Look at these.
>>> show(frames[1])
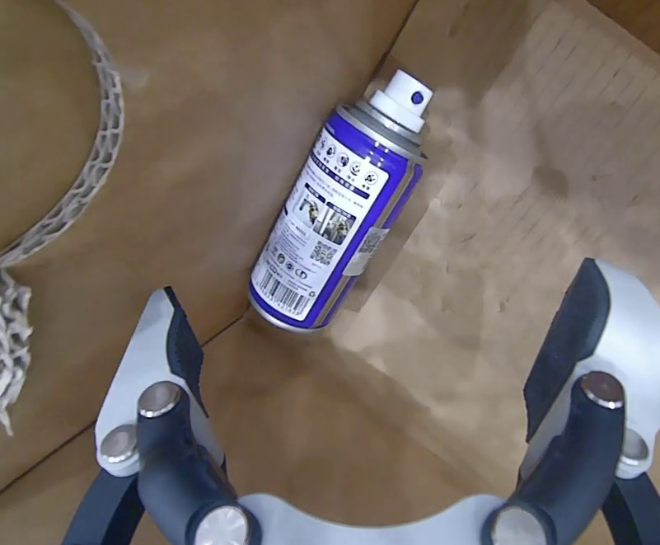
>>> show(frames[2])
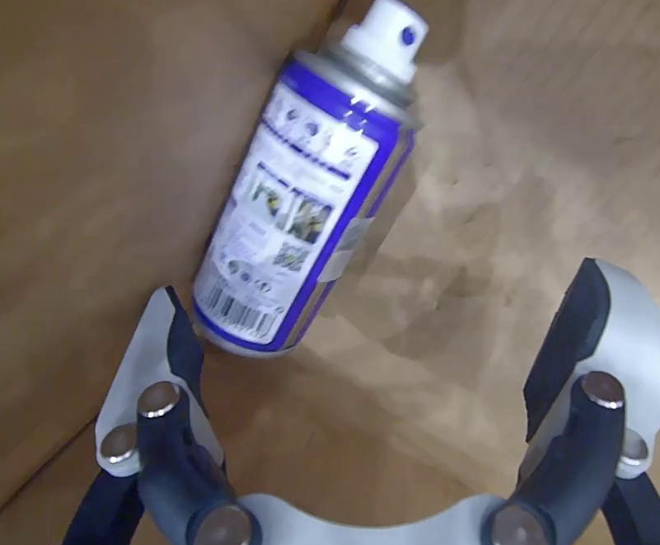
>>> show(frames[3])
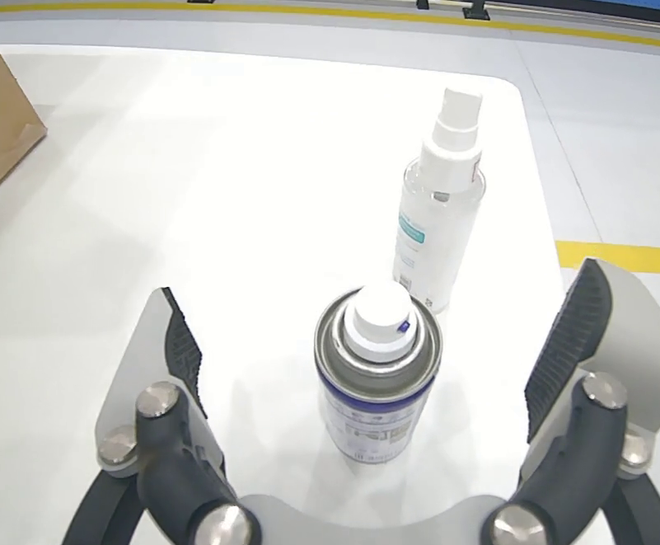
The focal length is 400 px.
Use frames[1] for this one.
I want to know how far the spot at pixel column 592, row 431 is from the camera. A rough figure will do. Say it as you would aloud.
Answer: Sixty-six millimetres
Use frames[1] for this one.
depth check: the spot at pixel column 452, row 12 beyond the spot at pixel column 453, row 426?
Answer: No
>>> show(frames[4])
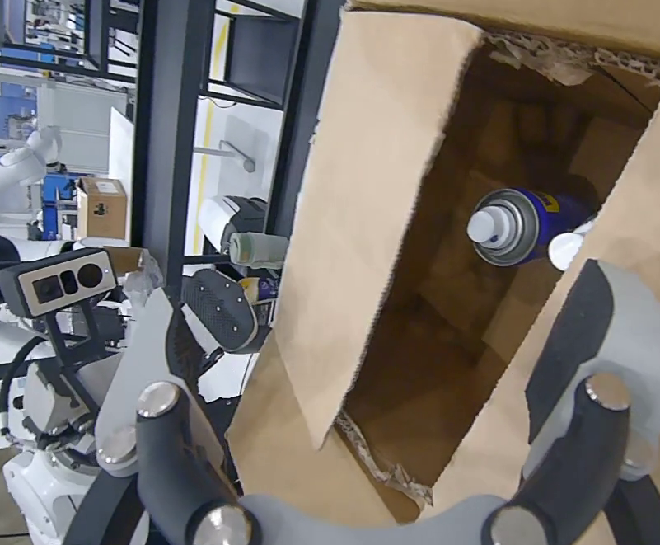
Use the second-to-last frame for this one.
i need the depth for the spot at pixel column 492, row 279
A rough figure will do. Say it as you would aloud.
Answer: Two hundred fifty-nine millimetres
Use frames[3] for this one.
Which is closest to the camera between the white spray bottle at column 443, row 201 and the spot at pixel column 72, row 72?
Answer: The white spray bottle at column 443, row 201
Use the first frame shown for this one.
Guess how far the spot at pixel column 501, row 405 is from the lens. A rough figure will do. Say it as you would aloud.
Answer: Two hundred fourteen millimetres
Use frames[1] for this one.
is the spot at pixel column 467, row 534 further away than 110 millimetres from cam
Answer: No
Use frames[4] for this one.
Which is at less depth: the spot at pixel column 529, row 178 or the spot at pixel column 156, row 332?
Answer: The spot at pixel column 156, row 332
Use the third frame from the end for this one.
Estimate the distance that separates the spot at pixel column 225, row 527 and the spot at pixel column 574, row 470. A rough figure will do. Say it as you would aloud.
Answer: Fifty-eight millimetres
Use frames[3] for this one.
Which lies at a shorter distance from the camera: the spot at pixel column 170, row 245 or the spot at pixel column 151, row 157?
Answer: The spot at pixel column 170, row 245
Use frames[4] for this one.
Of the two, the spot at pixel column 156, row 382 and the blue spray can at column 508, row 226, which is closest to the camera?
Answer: The spot at pixel column 156, row 382
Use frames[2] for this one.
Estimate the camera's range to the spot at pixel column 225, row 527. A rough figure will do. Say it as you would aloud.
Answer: Sixty-eight millimetres
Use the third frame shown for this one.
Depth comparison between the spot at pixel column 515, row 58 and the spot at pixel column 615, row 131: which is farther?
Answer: The spot at pixel column 515, row 58
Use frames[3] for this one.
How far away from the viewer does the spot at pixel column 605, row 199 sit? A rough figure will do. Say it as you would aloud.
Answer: One thousand one hundred thirty-six millimetres
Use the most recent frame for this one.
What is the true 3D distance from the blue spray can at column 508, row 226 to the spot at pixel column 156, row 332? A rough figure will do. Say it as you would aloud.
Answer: One hundred seventy-two millimetres
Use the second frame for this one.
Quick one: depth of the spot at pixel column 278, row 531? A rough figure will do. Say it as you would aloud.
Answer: Sixty-eight millimetres
